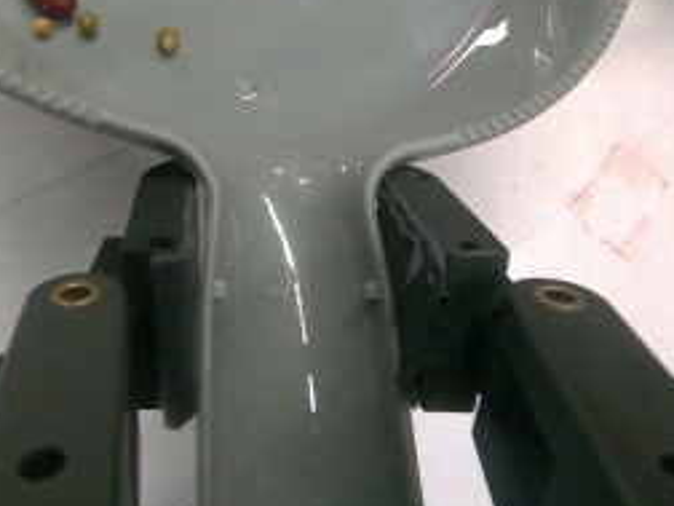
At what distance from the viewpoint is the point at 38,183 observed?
15.3 centimetres

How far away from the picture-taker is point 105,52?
0.11m

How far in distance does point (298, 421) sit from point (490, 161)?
0.15m

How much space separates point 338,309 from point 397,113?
4.7 cm

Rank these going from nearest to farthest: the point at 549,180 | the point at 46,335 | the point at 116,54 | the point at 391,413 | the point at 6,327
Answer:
the point at 46,335 → the point at 391,413 → the point at 116,54 → the point at 6,327 → the point at 549,180

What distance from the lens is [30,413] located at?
0.166 feet

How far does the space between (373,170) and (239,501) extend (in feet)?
0.18

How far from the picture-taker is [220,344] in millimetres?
85

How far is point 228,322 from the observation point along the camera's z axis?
87 mm

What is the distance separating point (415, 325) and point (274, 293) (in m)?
0.02

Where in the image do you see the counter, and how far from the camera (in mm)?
(624, 196), 225 mm

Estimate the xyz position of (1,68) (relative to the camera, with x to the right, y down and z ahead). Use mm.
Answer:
(-52, -29, 84)

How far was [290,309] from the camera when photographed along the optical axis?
89mm

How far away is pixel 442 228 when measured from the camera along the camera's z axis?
0.08 metres

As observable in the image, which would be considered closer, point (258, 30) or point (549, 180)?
point (258, 30)

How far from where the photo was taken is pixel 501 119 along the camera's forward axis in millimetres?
106

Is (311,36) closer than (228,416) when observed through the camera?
No

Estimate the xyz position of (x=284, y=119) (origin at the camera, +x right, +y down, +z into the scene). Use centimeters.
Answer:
(-1.1, -2.7, 11.8)
